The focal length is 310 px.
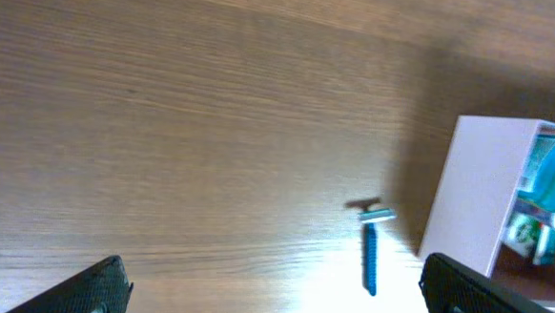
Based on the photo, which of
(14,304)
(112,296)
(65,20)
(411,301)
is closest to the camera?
(112,296)

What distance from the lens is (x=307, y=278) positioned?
0.362m

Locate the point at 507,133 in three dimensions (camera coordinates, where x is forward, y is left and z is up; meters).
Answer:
(0.311, -0.234, 0.024)

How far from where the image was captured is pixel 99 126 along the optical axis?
286 mm

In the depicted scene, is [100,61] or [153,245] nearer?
[100,61]

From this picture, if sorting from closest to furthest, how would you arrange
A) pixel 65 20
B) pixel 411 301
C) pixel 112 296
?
pixel 112 296
pixel 65 20
pixel 411 301

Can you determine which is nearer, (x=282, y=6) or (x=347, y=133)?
(x=282, y=6)

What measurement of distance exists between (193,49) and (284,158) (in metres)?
0.142

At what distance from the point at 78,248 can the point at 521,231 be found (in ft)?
1.688

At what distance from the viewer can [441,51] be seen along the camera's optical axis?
35.9 cm

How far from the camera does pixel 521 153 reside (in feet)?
0.963

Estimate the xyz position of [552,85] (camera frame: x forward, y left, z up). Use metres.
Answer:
(0.405, -0.363, 0.094)

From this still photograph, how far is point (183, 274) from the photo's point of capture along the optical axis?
1.068ft

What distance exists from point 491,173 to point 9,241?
474mm

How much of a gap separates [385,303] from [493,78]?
0.315m

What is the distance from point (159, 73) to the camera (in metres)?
0.292

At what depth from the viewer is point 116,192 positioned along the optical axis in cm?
29.8

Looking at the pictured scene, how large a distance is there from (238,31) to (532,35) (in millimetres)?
370

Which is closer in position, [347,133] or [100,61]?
[100,61]

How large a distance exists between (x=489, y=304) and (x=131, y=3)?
32.4 cm

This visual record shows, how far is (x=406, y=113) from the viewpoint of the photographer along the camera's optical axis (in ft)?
1.184

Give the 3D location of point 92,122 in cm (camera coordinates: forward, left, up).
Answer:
(28.4, 17.1, 3.1)

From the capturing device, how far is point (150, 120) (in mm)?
296
